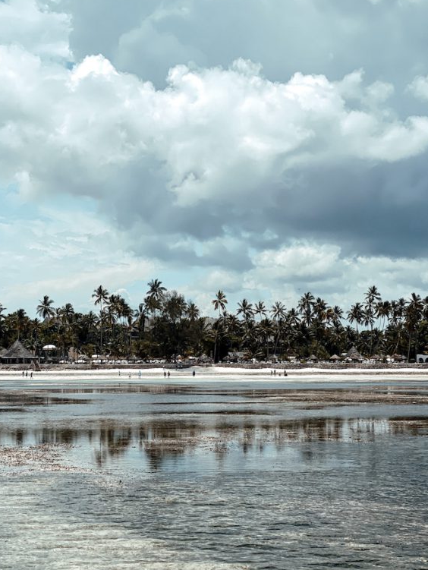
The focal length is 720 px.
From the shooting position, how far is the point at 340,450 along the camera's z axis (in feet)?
84.7

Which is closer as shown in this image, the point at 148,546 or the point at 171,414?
the point at 148,546

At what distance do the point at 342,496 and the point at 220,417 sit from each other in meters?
24.3

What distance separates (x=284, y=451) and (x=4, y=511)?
12460 millimetres

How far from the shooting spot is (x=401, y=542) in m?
12.9

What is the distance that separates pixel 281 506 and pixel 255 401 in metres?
40.0

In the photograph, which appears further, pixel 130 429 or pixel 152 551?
pixel 130 429

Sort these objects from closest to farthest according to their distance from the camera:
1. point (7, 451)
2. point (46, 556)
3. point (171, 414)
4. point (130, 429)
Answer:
point (46, 556) < point (7, 451) < point (130, 429) < point (171, 414)

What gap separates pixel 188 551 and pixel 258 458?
38.7 feet

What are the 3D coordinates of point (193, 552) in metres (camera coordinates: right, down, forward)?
(-0.35, 4.62, 12.25)

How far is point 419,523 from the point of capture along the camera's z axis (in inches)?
570

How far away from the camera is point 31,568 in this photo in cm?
1124

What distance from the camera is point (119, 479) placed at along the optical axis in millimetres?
19688

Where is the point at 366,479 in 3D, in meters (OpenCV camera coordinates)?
(4.23, 5.39, 19.78)

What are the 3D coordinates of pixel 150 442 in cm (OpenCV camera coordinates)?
(-252, 628, 2839)

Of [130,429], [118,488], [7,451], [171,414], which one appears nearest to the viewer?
[118,488]

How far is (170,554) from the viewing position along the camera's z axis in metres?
12.1

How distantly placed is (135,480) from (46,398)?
4338 centimetres

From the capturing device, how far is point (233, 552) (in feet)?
40.0

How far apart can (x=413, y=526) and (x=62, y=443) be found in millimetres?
16981

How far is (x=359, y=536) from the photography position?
43.8 feet

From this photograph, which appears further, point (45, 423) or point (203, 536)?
point (45, 423)

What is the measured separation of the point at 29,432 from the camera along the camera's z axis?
3253 cm
